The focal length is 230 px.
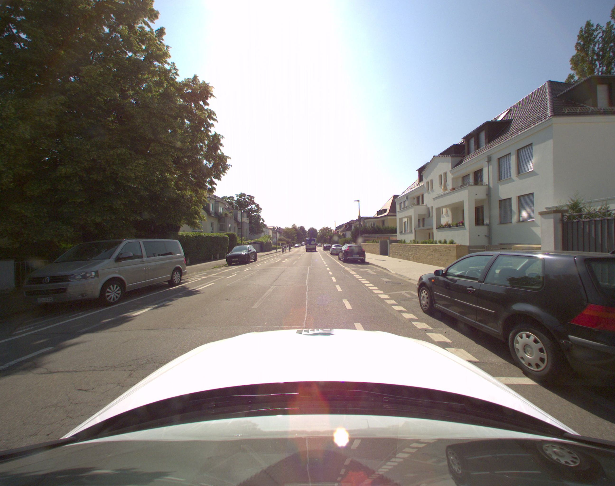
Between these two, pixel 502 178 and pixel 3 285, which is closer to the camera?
pixel 3 285

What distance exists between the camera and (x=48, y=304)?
5873 millimetres

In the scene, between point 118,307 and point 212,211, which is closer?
point 118,307

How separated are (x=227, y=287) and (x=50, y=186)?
7.34m

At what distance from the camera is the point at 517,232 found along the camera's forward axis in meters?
14.9

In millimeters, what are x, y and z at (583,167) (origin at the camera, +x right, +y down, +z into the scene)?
(14793, -3964, 12544)

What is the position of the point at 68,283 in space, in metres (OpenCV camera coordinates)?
(-6.11, 1.05, 5.78)

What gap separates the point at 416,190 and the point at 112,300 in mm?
30248

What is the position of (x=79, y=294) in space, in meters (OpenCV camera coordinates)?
(-5.87, 1.31, 5.82)

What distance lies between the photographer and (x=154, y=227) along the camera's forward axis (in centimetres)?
1690

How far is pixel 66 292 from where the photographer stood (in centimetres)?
587

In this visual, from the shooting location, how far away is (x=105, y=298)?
6289mm

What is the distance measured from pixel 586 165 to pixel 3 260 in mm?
26520

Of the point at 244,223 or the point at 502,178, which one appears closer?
the point at 502,178

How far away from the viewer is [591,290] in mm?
2213

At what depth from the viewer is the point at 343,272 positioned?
1208cm

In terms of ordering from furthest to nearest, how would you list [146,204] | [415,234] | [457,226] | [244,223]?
[244,223], [415,234], [457,226], [146,204]

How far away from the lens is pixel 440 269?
439 centimetres

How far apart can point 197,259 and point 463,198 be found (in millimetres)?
23148

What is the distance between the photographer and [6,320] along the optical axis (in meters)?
5.73

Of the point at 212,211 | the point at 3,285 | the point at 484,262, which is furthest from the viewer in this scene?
the point at 212,211

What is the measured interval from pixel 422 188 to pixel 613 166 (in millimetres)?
15415

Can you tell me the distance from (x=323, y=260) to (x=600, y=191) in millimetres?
17400
